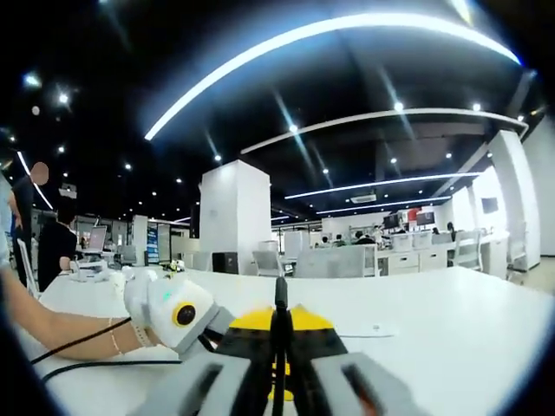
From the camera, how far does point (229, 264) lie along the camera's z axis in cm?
268.2

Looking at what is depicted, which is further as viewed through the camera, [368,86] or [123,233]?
[123,233]

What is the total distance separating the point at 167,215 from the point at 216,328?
6088 millimetres

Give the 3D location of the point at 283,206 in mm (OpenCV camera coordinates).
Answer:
(99, -430, 5199)

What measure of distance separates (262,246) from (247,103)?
2.184m

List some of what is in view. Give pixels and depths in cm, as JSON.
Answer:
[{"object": "small white label", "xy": [373, 329], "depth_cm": 28.0}, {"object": "white pillar", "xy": [230, 225], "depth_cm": 303.5}]

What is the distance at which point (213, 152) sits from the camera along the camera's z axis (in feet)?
11.108

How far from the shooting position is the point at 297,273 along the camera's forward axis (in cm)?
111.2

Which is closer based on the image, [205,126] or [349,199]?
[205,126]

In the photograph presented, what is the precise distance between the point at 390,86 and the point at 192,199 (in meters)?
5.463

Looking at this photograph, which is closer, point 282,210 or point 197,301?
point 197,301

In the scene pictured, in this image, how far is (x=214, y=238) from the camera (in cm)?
318.5

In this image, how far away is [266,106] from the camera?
2.344 metres

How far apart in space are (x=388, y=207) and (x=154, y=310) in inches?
232.83

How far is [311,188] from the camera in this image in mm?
5213

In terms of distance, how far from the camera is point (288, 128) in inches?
114.41

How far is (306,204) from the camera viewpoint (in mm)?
5192

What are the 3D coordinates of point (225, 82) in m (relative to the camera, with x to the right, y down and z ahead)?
(-0.708, -1.807, 1.791)
